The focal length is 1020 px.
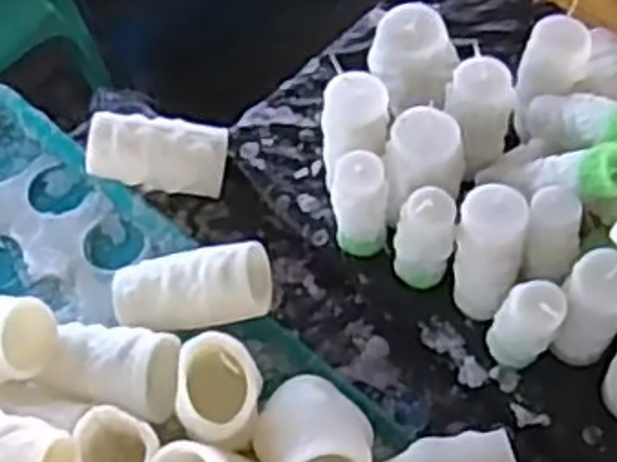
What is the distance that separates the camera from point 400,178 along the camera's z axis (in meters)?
0.758

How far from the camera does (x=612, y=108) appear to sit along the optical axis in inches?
29.54

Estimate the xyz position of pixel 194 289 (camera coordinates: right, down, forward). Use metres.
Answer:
(-0.088, 0.045, 0.787)

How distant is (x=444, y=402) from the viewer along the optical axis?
31.75 inches

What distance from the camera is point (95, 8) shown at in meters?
1.626

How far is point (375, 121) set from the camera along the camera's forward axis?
772 millimetres

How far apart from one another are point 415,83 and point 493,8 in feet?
0.597

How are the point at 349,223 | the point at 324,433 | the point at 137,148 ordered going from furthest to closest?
the point at 137,148 > the point at 349,223 > the point at 324,433

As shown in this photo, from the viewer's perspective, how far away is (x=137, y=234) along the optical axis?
0.895 m

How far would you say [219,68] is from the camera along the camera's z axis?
1.756 meters

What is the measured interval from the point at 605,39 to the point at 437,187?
0.826 feet

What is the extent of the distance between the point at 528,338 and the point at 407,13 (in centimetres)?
28.4

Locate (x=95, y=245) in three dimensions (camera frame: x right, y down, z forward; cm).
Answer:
(-18.6, 1.3, 89.1)

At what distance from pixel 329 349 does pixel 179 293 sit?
0.440 feet

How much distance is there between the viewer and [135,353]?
75.2 centimetres

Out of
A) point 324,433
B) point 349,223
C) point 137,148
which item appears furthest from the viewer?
point 137,148

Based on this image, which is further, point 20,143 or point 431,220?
point 20,143

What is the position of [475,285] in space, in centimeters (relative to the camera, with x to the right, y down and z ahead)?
(12.4, 4.1, 75.5)

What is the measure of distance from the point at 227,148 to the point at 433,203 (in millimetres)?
229

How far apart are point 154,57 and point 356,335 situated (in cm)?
96.8

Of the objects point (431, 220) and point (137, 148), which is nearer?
point (431, 220)

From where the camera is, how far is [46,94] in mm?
1754

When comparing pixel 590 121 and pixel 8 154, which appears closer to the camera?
pixel 590 121
